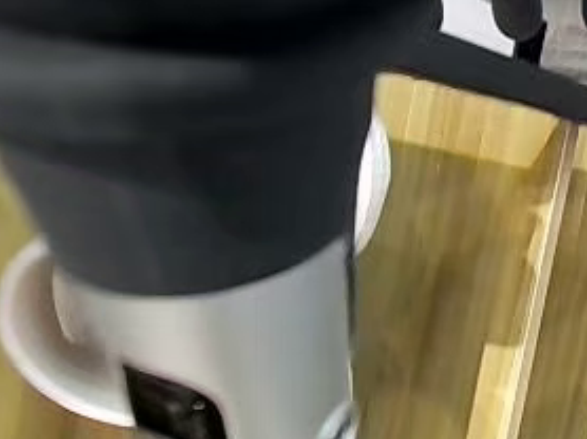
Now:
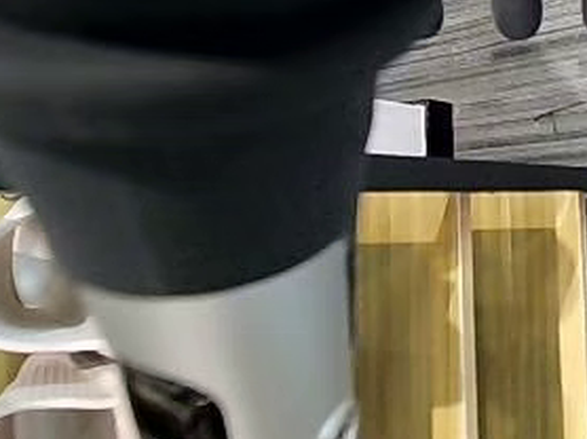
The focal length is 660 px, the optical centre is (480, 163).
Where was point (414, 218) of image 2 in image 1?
[512, 137]
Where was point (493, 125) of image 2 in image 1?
out of view
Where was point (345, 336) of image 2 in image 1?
on the gripper
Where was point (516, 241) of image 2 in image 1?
out of view
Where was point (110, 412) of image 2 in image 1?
hidden
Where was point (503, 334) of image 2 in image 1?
[557, 281]
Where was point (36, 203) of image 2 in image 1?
on the gripper
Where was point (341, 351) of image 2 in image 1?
on the gripper
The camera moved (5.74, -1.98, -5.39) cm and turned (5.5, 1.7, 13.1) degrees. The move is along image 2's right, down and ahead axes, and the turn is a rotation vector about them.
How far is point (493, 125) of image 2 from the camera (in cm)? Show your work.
Same point in image 1: out of view, so can't triangulate
Depth ≈ 76.4 cm
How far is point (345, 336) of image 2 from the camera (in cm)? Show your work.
Same point in image 1: it moves with the camera, so can't triangulate
Depth ≈ 7.2 cm
